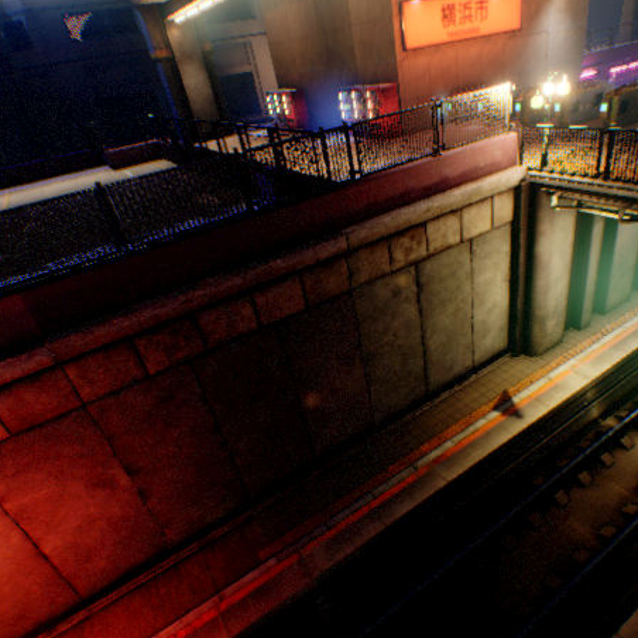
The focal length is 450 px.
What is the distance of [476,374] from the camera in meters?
14.5

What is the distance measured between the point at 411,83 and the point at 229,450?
16.4 meters

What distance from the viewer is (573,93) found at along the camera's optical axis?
15124 mm

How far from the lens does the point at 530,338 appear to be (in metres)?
14.5

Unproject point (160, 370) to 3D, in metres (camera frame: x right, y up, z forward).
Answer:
(-3.13, -1.05, 9.42)

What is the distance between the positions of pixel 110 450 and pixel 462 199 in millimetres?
9944

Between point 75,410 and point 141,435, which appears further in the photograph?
point 141,435

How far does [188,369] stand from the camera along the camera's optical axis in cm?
975

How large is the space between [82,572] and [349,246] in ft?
30.3

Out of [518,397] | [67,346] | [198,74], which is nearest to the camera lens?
[67,346]

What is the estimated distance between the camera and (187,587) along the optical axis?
10525 millimetres

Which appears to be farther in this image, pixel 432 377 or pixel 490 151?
pixel 432 377

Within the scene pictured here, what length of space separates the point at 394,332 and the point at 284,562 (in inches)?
247

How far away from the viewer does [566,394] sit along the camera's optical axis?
12998 mm

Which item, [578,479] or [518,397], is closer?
[578,479]

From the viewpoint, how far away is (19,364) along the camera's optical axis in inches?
317

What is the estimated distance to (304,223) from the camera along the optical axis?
32.8 ft

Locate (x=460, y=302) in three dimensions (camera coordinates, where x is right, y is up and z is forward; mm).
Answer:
(4276, 469, 13114)

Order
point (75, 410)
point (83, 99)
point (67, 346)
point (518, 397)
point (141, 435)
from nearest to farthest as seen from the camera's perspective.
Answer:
point (67, 346) → point (75, 410) → point (141, 435) → point (518, 397) → point (83, 99)

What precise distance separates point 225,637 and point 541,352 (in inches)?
481

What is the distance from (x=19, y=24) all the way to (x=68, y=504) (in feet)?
120

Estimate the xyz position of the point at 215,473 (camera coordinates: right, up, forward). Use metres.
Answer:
(-2.42, -3.73, 11.04)

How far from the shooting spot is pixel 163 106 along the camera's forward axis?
129ft
